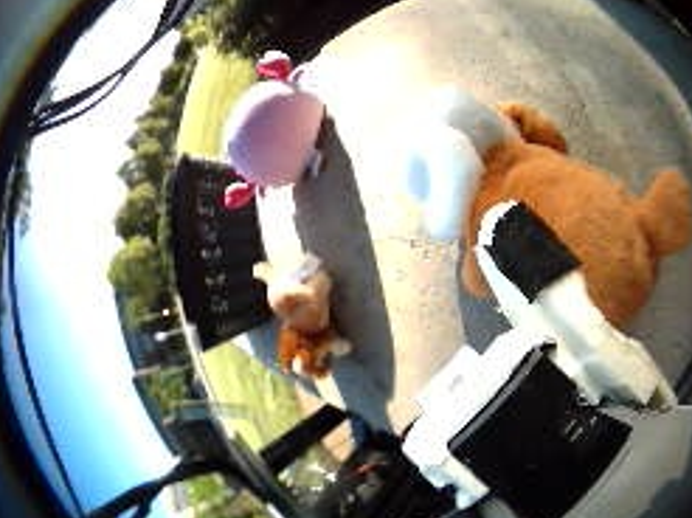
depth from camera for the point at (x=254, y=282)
378 millimeters
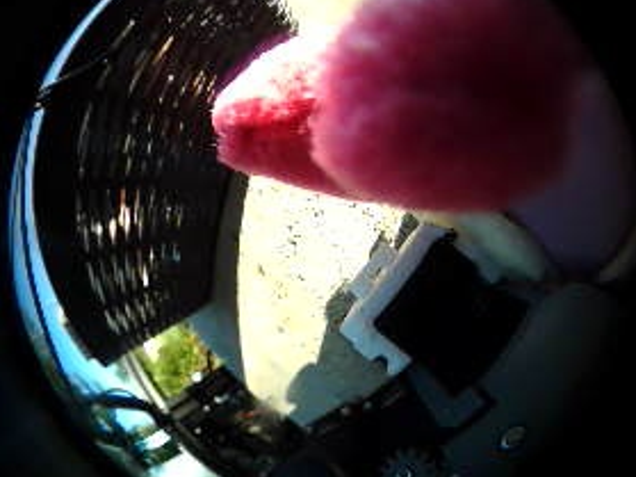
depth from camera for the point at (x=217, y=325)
197 millimeters
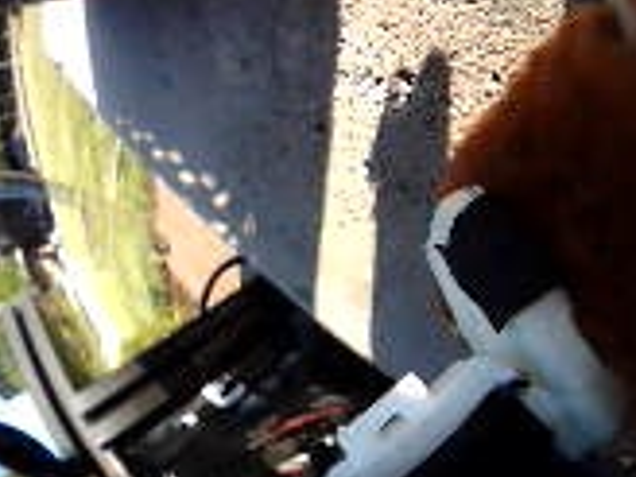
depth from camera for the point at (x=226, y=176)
160 millimeters
